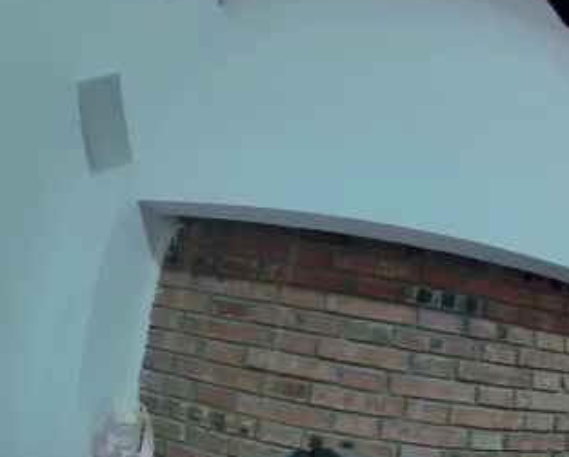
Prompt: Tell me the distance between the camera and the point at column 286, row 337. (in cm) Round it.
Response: 65

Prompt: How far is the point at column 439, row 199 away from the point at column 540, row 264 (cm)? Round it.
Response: 32

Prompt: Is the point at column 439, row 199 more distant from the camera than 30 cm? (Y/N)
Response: Y

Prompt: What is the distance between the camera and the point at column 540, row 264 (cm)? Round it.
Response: 52

